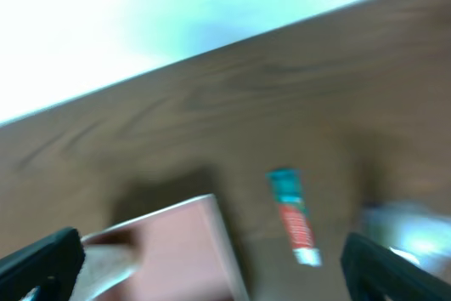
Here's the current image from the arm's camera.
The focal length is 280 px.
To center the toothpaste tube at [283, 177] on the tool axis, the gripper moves 11.9 centimeters to the right and 15.1 centimeters down.
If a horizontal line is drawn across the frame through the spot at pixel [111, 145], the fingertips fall below it.
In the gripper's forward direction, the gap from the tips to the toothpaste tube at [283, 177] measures 31.7 centimeters.
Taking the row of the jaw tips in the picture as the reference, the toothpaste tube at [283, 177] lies above it.
